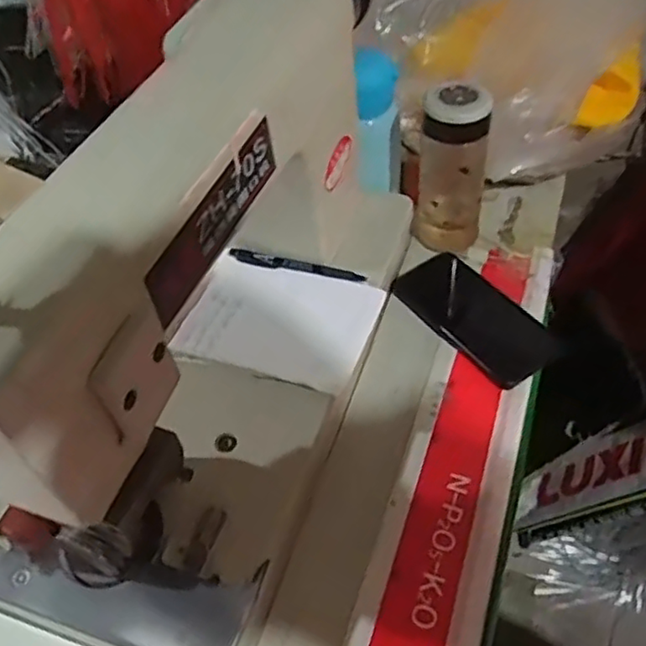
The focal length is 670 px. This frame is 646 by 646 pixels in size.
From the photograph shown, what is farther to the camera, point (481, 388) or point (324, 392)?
point (481, 388)

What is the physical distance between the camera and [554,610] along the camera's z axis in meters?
1.11

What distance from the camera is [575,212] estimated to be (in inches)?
44.04

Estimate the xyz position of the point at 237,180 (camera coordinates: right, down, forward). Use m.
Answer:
(-0.056, -0.093, 0.439)

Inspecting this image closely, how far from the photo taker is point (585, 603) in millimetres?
1108

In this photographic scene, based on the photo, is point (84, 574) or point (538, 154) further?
point (538, 154)

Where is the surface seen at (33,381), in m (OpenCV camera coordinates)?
(-0.129, 0.026, 0.300)

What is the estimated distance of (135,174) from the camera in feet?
1.55

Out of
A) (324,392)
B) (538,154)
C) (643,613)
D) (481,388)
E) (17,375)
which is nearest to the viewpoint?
(17,375)

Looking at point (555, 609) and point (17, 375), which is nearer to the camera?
point (17, 375)

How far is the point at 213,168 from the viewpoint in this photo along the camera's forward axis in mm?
408

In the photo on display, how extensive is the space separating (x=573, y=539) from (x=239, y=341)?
0.85 meters

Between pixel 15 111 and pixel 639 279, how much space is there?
123.0cm

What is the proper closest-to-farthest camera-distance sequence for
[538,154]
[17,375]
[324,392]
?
1. [17,375]
2. [324,392]
3. [538,154]

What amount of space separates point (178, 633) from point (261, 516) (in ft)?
0.31

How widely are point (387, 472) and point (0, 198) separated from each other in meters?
1.03

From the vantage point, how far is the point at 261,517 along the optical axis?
490 millimetres

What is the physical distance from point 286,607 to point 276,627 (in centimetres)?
1.5

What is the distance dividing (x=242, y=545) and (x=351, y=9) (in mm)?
447

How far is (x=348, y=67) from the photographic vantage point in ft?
2.04

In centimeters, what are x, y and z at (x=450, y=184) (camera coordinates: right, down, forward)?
(12.5, -13.6, 66.0)

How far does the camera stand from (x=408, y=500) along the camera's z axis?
544 millimetres

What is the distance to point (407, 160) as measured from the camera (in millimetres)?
771
